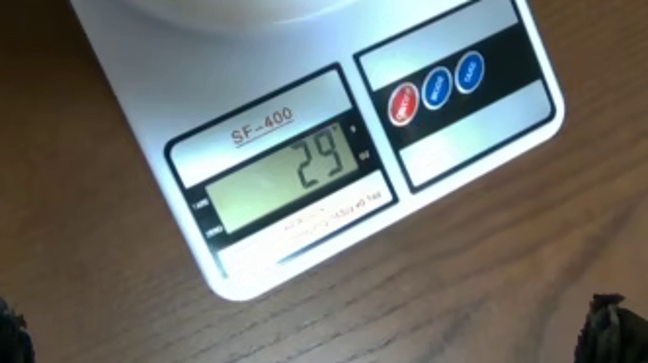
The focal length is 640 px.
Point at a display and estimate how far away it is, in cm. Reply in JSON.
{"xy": [311, 161], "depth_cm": 22.5}
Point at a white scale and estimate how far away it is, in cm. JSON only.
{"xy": [319, 120], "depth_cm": 22.5}
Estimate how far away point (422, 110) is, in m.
0.235
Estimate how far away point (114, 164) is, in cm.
23.0
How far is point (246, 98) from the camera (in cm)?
21.9
